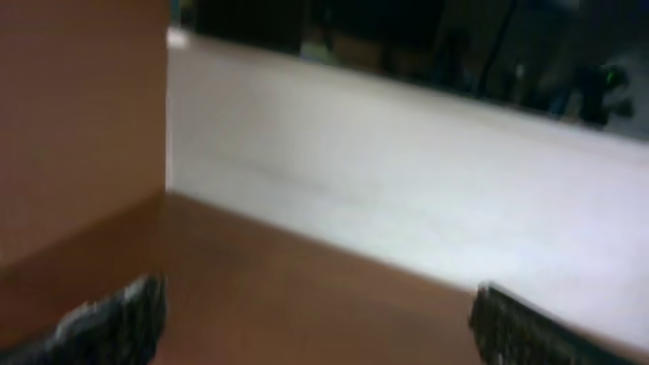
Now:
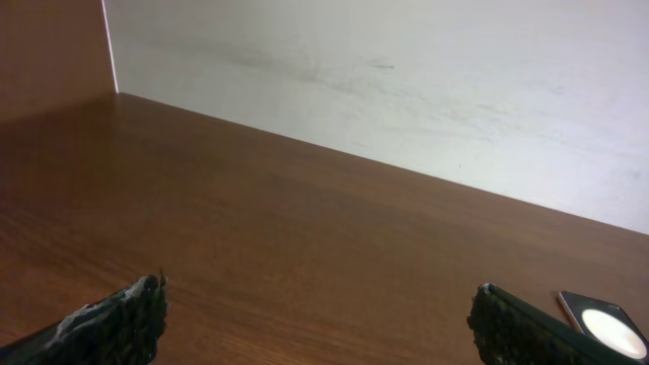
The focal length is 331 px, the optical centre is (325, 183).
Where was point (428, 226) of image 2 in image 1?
[409, 314]
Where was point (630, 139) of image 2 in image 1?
[572, 247]
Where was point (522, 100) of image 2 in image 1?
[487, 213]
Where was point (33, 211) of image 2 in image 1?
hidden
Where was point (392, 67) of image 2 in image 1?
[387, 182]
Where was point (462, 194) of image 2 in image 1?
[442, 282]
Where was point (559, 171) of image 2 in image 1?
[520, 268]
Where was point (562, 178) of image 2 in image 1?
[523, 274]
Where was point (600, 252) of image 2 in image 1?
hidden
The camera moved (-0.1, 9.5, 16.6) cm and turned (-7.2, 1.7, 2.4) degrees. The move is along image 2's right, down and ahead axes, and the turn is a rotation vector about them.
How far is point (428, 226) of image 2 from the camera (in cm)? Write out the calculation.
In image 1: (409, 314)
Lens distortion: small
Corrected for the turn = (409, 314) rotated by (7.2, -1.7, -2.4) degrees = (400, 264)
Disparity in y = 264 - 226 = 38 px
Pixels from centre = 264 - 183 = 81 px
Depth = (focal length · move down - pixels from centre · move ahead) / disparity = (331 · 9.5 - 81 · 16.6) / 38 = (3144.5 - 1344.6) / 38 = 1799.9 / 38 = 47.4 cm
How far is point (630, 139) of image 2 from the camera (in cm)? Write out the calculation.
In image 1: (572, 247)
Lens distortion: small
Corrected for the turn = (572, 247) rotated by (7.2, -1.7, -2.4) degrees = (555, 194)
Disparity in x = 555 - 630 = -75 px
Pixels from centre = 555 - 325 = 230 px
Depth = (focal length · move right - pixels from centre · move ahead) / disparity = (331 · (-0.1) - 230 · 16.6) / (-75) = (-33.1 - 3818) / (-75) = -3851.1 / (-75) = 51.3 cm
